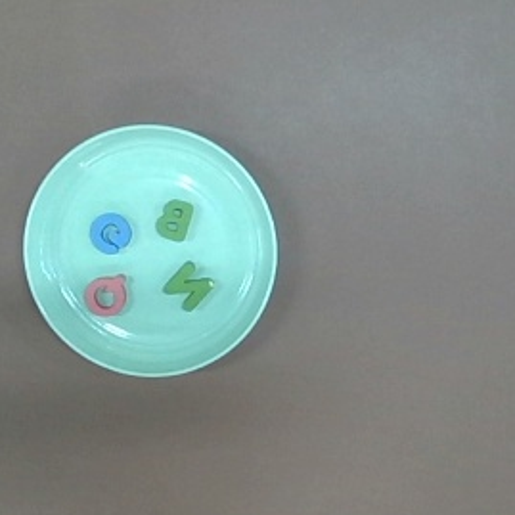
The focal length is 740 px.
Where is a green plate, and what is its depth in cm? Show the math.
Pixel: (152, 234)
Opposite edges: (60, 161), (240, 341)
Span in the image = √((240 - 60)² + (341 - 161)²) = 255 px
Actual span ≈ 19.8 cm
Distance from the camera = focal length · actual span / span in the image = 740 · 19.8 / 255 = 57.5 cm
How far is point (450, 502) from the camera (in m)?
0.636
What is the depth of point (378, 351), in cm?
61.6
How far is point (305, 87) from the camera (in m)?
0.582
